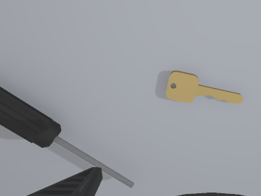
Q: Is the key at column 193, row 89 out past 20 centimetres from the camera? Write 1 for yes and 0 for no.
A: 0
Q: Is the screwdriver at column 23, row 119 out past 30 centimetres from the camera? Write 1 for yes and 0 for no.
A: 0
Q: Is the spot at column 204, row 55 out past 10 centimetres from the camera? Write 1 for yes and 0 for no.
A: 1
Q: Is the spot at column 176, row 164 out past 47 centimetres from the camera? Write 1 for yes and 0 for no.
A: 0
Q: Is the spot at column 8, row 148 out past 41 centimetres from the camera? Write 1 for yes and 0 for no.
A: 0
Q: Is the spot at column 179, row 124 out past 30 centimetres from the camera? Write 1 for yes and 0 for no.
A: 0
